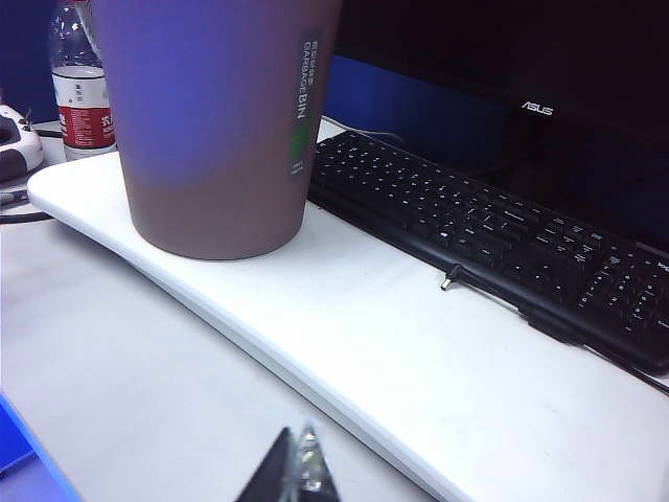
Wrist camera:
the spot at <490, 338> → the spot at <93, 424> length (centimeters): 30.3
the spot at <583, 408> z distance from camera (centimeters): 33.8
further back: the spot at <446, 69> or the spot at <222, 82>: spot at <446, 69>
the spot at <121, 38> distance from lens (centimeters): 32.2
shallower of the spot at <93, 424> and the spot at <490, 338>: spot at <93, 424>
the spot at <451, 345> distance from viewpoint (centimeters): 37.4
